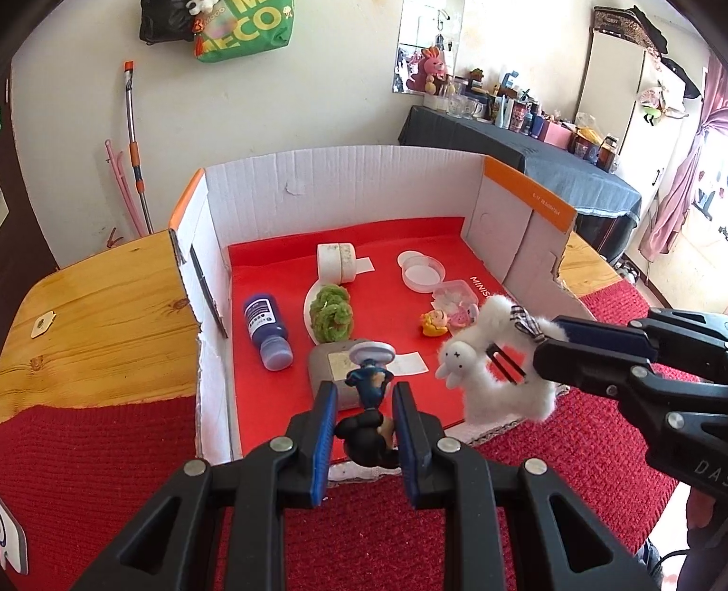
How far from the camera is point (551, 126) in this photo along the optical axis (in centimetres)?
101.0

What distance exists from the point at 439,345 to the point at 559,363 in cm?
12.2

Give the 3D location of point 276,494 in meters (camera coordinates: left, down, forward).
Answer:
(0.022, 0.048, 0.057)

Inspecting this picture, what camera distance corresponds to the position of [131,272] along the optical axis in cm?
27.2

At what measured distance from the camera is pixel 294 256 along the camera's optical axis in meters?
0.281

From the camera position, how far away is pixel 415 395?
7.22 inches

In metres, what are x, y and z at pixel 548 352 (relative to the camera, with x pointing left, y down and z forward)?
(-0.077, 0.023, 0.102)

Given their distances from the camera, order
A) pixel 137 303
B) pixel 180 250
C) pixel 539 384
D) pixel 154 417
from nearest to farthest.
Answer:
pixel 539 384, pixel 180 250, pixel 154 417, pixel 137 303

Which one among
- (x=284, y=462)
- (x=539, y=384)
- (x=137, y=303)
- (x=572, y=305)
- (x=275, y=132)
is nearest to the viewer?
(x=284, y=462)

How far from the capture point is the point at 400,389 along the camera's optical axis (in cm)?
10.8

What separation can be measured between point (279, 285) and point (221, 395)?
0.120 m

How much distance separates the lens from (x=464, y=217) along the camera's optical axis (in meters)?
0.314

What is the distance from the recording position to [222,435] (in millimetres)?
139

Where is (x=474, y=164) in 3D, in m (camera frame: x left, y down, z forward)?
(-0.116, -0.140, 0.271)

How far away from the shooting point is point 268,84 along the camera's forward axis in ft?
2.797

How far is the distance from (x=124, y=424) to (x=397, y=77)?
1.355 meters

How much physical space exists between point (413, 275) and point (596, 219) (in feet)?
5.548

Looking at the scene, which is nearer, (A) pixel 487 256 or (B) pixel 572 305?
(B) pixel 572 305

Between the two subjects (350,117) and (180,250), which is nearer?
(180,250)

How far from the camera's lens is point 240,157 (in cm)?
102.2

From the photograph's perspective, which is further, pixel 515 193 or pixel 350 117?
pixel 350 117

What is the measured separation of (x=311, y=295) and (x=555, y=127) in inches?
58.86

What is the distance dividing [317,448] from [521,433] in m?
0.166
